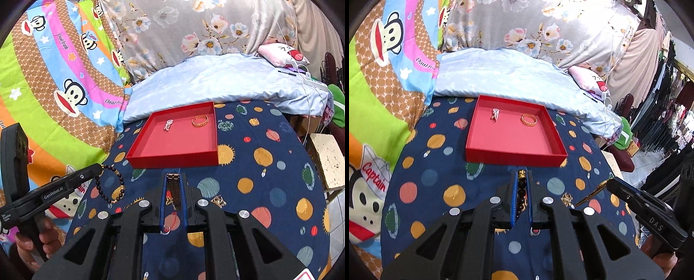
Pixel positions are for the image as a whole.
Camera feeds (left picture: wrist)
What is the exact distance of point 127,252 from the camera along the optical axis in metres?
0.038

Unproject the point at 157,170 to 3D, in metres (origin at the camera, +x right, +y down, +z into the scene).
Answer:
(-0.042, 0.068, 0.349)

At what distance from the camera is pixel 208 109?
455mm

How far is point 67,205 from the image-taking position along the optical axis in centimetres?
30.6

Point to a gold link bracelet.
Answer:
[174,189]

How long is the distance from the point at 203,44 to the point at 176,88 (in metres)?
0.682

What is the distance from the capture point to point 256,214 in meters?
0.186

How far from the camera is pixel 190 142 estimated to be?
1.284 feet

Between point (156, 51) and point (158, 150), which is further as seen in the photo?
point (156, 51)

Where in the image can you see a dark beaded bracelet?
[112, 185]

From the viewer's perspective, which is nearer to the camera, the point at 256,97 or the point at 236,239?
the point at 236,239

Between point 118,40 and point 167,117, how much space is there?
100.0cm

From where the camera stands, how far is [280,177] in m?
0.212

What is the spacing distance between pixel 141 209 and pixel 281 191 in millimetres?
273

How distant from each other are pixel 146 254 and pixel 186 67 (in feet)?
3.925

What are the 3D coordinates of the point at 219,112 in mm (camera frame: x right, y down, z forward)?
(167, -119, 456)

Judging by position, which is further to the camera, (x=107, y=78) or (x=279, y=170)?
(x=107, y=78)

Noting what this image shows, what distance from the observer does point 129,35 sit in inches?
34.01

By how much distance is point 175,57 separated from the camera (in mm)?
1059
